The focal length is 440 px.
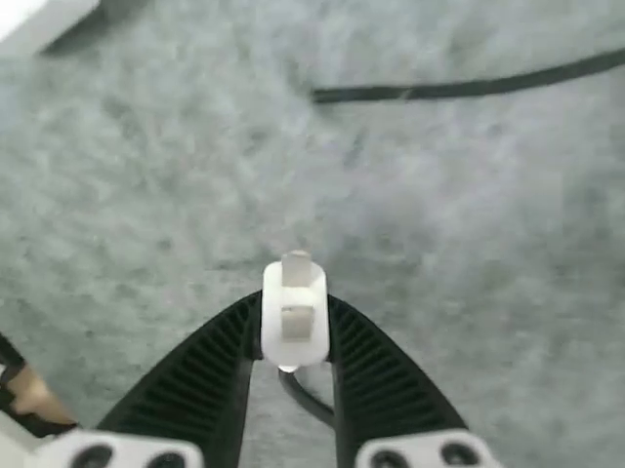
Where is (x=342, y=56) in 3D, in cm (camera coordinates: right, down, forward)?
(0.5, -4.4, 10.9)

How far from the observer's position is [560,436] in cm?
16.3

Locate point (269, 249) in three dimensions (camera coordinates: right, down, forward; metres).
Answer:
(-0.016, 0.005, 0.137)

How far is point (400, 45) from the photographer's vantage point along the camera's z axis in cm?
10.7

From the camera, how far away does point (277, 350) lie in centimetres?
11.1

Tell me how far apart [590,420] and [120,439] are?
159mm

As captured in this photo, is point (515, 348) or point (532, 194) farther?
point (515, 348)

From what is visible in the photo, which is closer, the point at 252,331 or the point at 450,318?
the point at 252,331

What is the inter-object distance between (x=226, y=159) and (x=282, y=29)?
0.123 ft

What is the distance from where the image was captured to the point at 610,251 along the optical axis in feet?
0.418

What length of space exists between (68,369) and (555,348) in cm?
17.5

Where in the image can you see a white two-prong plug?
(293, 310)

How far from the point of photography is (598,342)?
0.142 meters

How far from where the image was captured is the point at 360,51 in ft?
0.356

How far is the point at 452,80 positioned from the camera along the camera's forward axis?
0.110 metres

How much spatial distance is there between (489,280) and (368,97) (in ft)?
0.219

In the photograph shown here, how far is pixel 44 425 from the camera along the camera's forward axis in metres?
0.182

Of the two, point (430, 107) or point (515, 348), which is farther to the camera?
point (515, 348)
